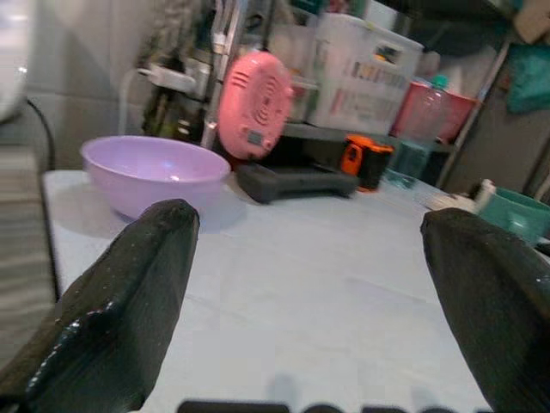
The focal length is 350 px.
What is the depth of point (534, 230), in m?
0.40
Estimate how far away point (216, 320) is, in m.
0.26
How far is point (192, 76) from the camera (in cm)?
58.8
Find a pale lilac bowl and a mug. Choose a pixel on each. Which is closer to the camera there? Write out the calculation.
Pale lilac bowl: at (136, 185), depth ≈ 31.0 cm
Mug: at (512, 211), depth ≈ 40.6 cm
Depths: 31.0 < 40.6
Answer: pale lilac bowl
